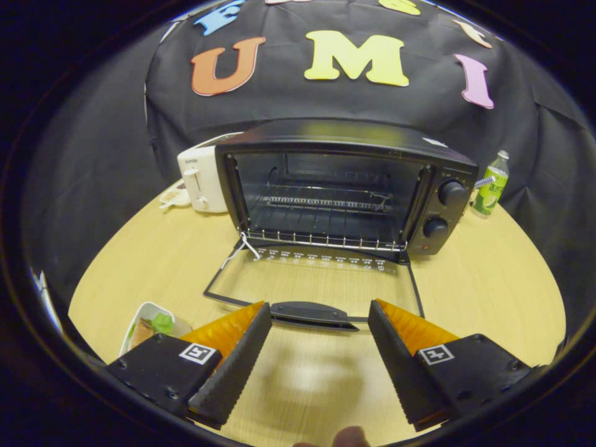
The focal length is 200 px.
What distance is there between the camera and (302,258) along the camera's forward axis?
292 millimetres

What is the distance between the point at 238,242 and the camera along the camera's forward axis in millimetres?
292

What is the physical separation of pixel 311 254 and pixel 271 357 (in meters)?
0.178

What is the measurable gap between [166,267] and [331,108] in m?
0.613

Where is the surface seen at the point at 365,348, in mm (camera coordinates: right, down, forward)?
(67, 151, 166)

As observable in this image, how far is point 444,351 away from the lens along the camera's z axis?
0.052 m

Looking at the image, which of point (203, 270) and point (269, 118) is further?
point (269, 118)

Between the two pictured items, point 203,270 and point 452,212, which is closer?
point 452,212

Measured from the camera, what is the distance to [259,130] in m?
0.263

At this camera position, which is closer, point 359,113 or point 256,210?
point 256,210

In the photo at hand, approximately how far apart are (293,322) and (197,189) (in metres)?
0.317

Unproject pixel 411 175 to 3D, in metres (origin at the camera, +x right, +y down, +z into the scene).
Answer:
(0.133, -0.068, 0.210)

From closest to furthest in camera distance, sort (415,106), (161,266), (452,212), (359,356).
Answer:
(359,356) < (452,212) < (161,266) < (415,106)

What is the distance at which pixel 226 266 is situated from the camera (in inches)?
10.93

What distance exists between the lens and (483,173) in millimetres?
514

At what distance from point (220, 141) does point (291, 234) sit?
1.013 feet

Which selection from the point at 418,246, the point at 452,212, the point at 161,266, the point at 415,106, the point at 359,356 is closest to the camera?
the point at 359,356

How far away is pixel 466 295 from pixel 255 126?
2.318ft

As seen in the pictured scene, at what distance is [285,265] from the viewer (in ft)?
0.922

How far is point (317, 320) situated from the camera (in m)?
0.178

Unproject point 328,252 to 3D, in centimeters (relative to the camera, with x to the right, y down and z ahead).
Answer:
(4.5, 5.0, 29.9)

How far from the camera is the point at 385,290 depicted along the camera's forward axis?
230mm

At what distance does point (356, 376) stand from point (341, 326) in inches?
2.62
